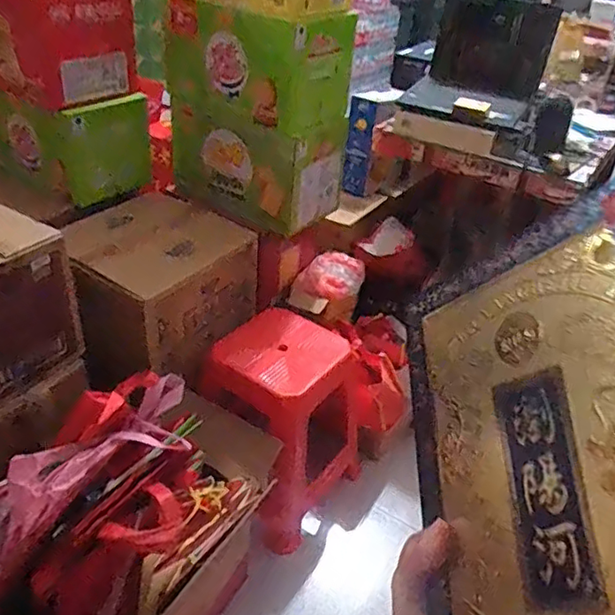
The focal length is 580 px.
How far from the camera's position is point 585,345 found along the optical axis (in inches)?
10.76

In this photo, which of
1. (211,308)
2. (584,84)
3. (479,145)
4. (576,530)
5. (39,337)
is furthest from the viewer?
(584,84)

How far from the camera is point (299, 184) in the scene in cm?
150.2

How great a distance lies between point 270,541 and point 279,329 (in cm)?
50.9

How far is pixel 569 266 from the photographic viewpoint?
0.29 meters

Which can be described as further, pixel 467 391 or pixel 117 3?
pixel 117 3

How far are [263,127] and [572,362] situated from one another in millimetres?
1272

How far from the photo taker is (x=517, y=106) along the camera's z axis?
1631 mm

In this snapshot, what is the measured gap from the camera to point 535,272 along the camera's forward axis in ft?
1.00

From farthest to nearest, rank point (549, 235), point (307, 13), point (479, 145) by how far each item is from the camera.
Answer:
point (479, 145)
point (307, 13)
point (549, 235)

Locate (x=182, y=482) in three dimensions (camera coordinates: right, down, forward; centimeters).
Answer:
(-23.5, 32.8, 109.2)

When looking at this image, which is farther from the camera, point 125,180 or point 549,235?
point 125,180

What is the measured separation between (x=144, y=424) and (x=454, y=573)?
88.3cm

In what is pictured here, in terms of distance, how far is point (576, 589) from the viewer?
253 millimetres

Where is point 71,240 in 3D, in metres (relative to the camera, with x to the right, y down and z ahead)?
(-0.549, -0.155, 1.352)

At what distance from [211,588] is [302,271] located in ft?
2.95

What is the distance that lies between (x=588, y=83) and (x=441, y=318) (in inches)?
80.41

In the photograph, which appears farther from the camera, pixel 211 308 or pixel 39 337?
pixel 211 308

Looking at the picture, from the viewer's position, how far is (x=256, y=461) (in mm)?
1195

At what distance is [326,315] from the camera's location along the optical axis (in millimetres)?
1697

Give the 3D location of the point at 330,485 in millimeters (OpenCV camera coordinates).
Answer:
(62, 470, 1534)

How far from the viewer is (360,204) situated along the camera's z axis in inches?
82.32

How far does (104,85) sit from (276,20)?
509 millimetres
